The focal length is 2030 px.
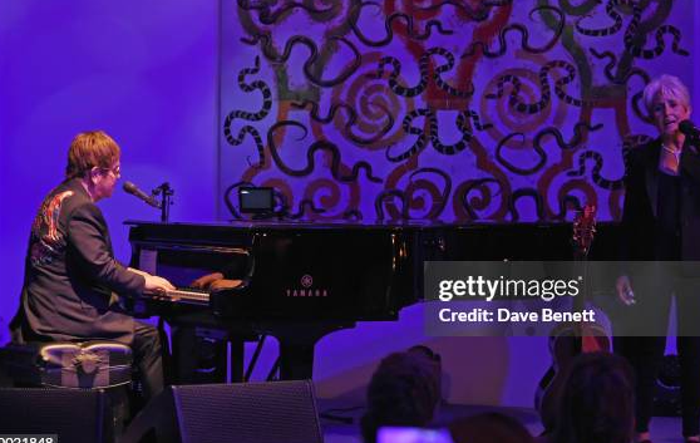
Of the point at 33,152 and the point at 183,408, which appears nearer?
the point at 183,408

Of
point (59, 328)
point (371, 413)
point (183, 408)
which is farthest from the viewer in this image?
point (59, 328)

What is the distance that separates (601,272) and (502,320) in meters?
2.07

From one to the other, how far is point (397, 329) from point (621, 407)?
290 inches

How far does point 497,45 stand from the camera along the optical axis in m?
11.1

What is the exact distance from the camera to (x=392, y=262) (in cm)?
800

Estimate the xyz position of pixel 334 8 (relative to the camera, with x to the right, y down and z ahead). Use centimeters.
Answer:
(-9, -118, 1122)

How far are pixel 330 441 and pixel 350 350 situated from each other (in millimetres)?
2046

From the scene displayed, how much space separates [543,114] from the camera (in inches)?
434

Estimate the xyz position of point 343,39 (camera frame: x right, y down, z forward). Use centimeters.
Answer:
(-4, -100, 1122)

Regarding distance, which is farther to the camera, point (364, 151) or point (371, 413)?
point (364, 151)

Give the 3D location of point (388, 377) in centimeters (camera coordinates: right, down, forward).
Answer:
(7, 27, 353)

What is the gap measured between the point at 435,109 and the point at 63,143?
2107mm

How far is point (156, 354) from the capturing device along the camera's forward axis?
26.2ft

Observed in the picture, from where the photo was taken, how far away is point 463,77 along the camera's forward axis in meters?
11.1

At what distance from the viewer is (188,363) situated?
8.83 meters

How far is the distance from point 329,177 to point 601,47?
5.43 feet

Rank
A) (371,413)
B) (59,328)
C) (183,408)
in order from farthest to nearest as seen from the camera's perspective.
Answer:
(59,328)
(183,408)
(371,413)

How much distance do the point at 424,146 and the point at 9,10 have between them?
7.94 feet

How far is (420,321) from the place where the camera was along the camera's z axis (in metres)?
11.4

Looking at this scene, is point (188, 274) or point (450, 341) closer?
point (188, 274)

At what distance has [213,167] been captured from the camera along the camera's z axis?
1140 cm

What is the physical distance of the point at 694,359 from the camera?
26.6 ft
